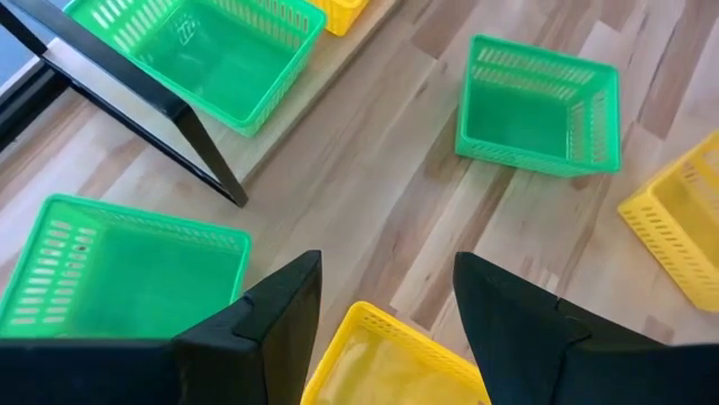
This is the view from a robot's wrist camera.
Say the green basket at (537, 125) is blown rightward. Does it drift toward the edge or the middle of the image?
Answer:
The edge
Suppose the planner mirrors the frame horizontally. Which side, left or right, holds the yellow basket at (675, 201)?
Answer:
Left
If the yellow basket at (675, 201) is the target, which direction of camera turn would worsen the aim, left or right?
Answer:
Left
